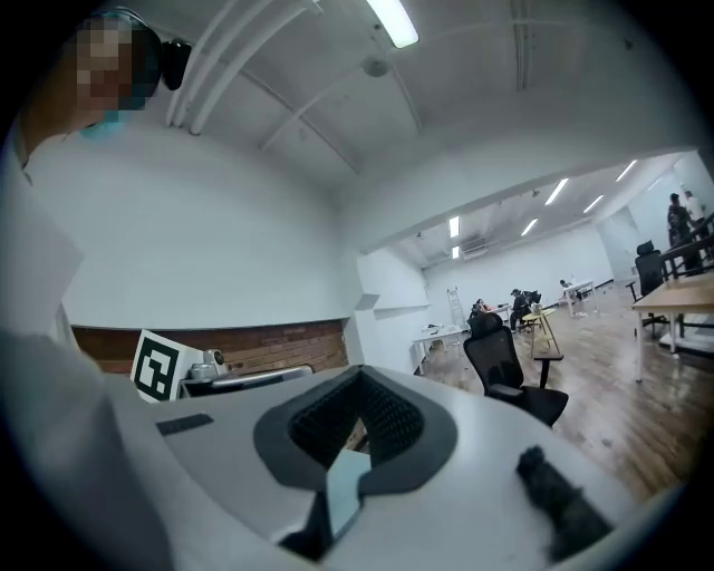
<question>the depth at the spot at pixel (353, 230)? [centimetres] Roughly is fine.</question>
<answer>196</answer>
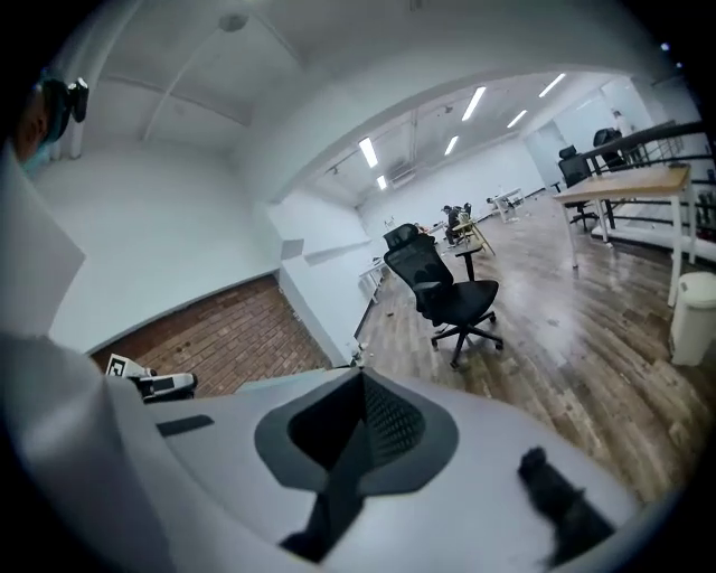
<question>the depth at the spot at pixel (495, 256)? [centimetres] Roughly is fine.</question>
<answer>248</answer>
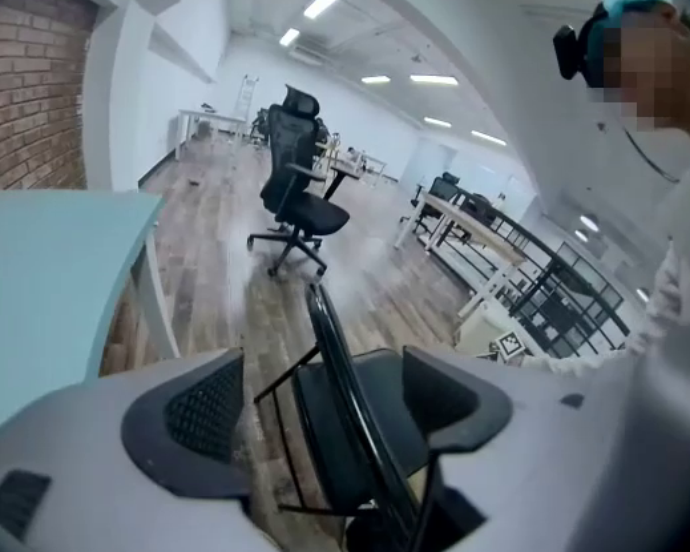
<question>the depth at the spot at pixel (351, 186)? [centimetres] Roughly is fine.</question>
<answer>426</answer>
